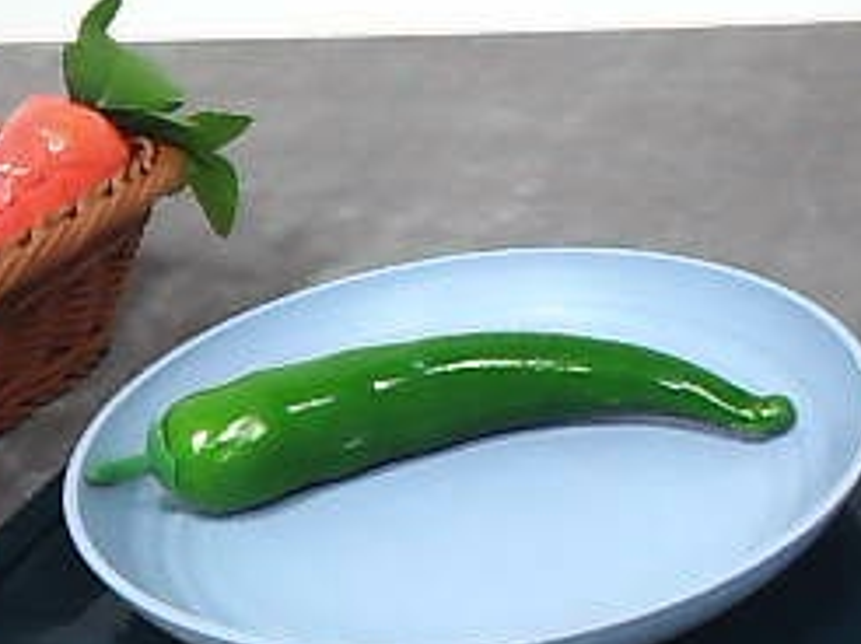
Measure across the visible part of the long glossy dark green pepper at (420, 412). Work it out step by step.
Physical span ≈ 14.7 cm
Opposite edges: (141, 453), (713, 371)
Apparent span = √((713 − 141)² + (453 − 371)²) = 578 px
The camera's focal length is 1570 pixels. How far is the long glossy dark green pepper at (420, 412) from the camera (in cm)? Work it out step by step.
Distance from the camera = focal length × physical span ÷ apparent span = 1570 × 14.7 ÷ 578 = 39.9 cm
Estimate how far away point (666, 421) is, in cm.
41.9
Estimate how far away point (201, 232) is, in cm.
60.1
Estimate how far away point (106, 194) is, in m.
0.472
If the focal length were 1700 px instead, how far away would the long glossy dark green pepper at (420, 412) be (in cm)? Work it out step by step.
Distance from the camera = focal length × physical span ÷ apparent span = 1700 × 14.7 ÷ 578 = 43.2 cm
